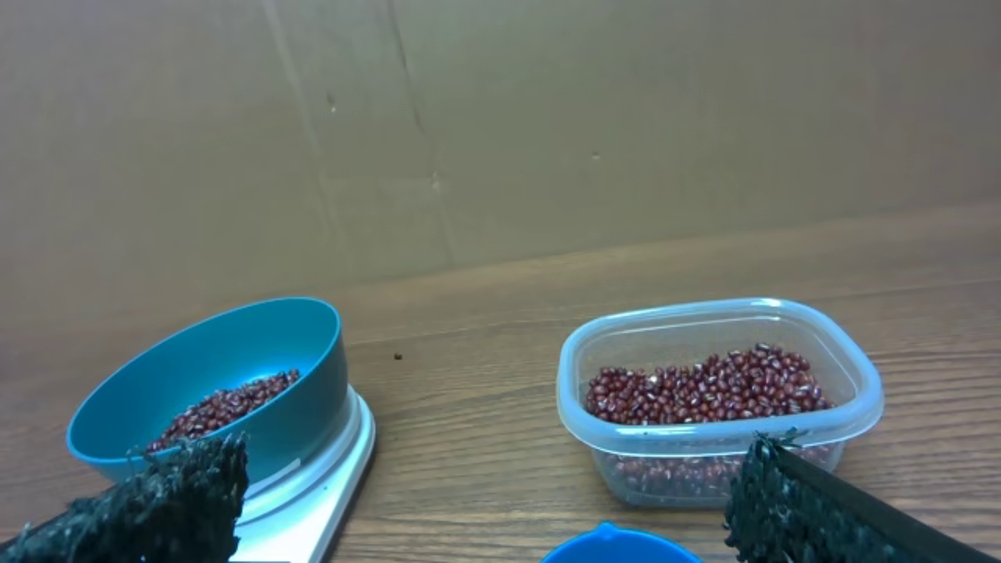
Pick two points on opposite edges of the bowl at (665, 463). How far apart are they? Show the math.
Actual size: about 15.1 cm
Edges: (564, 425), (879, 380)
Size in the image = sqrt((879 - 564)^2 + (425 - 380)^2) = 318 px
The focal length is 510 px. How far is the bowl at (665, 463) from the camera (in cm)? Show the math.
Depth = focal length * actual size / size in the image = 510 * 15.1 / 318 = 24.2 cm
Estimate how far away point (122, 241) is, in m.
0.696
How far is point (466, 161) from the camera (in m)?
0.593
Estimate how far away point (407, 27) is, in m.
0.538
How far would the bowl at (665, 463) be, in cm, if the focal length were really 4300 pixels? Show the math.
Depth = focal length * actual size / size in the image = 4300 * 15.1 / 318 = 204.2 cm
